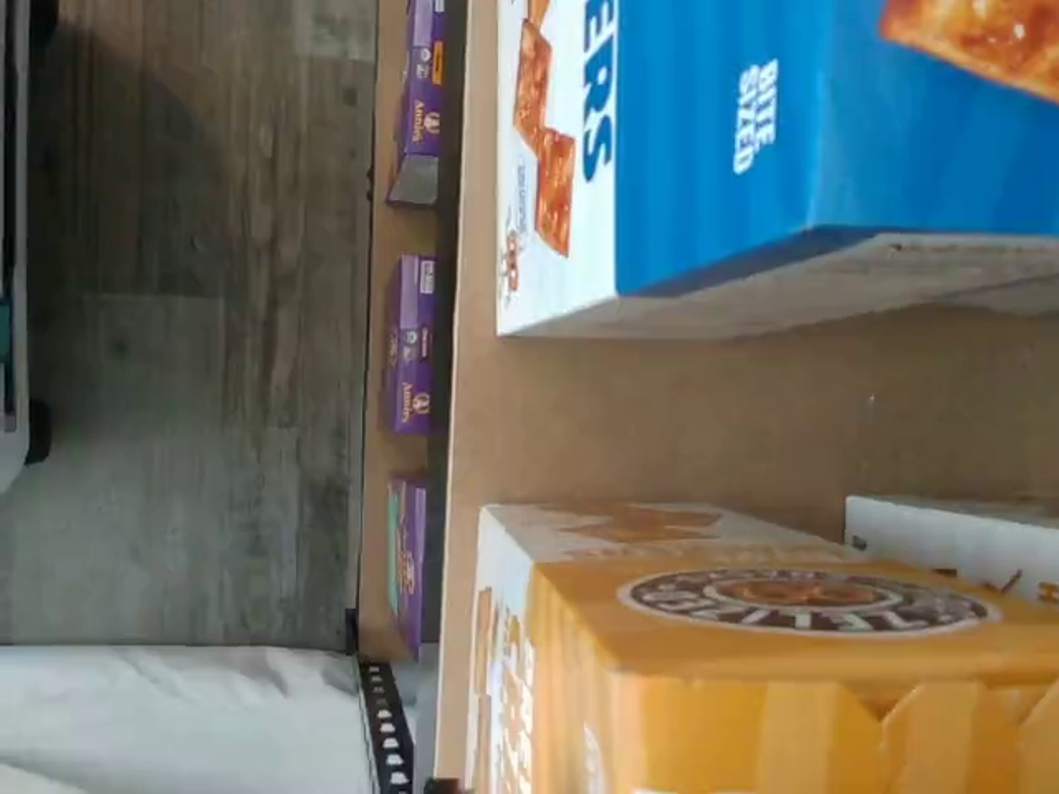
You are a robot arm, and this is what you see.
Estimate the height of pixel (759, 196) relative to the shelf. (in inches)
7.7
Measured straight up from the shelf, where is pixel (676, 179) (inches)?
6.5
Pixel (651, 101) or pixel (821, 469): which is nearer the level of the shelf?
pixel (821, 469)
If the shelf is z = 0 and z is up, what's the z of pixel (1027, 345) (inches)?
0.0
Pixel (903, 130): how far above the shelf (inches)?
8.4
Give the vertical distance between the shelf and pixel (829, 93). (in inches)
8.3
